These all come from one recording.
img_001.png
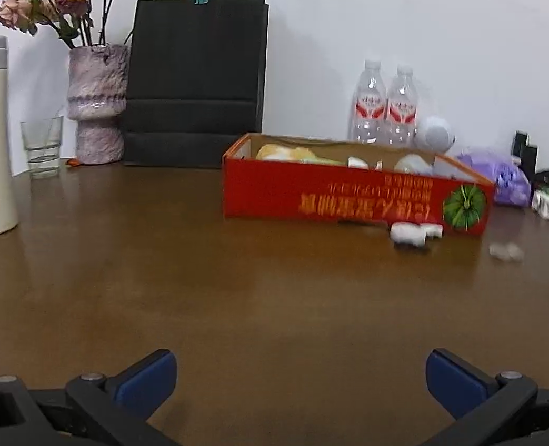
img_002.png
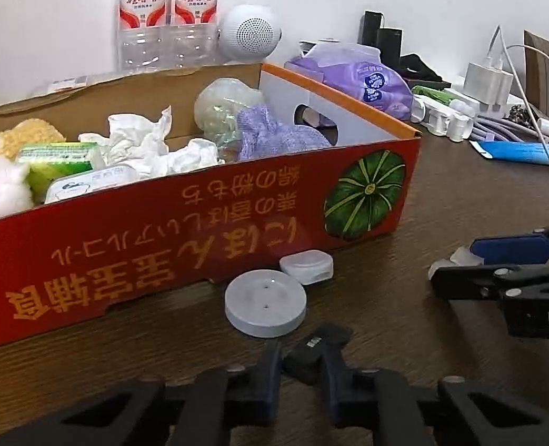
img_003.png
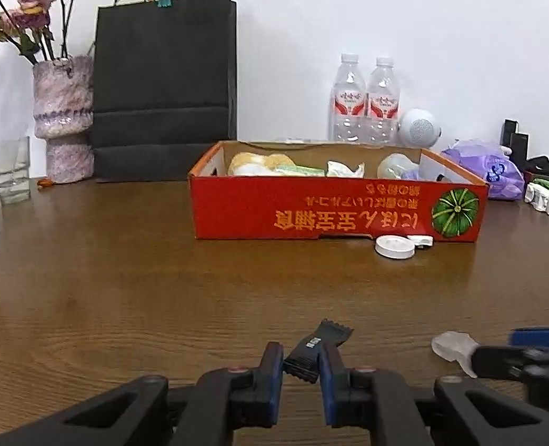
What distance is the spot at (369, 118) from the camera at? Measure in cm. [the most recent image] About 69.2 cm from the camera.
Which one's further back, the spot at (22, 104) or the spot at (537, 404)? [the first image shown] The spot at (22, 104) is further.
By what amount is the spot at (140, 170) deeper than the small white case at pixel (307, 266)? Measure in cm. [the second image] The spot at (140, 170) is farther by 7.9 cm.
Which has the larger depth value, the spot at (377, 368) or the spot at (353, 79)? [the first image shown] The spot at (353, 79) is further.
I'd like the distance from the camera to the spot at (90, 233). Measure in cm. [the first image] 39.3 cm.
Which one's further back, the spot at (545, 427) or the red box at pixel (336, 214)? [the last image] The more distant is the red box at pixel (336, 214).
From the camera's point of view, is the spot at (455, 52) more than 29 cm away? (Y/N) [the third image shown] Y.
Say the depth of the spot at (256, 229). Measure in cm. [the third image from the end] I'd estimate 42.1 cm.
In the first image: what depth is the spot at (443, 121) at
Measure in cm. Its depth is about 71.2 cm.
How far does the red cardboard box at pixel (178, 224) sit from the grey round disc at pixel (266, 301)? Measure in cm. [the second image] Best guess: 5.5 cm.
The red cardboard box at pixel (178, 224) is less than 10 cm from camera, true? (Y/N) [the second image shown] N.
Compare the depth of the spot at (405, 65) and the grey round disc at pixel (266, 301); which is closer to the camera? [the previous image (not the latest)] It looks like the grey round disc at pixel (266, 301) is nearer.
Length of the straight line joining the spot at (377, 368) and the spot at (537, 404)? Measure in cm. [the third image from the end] I get 15.0 cm.
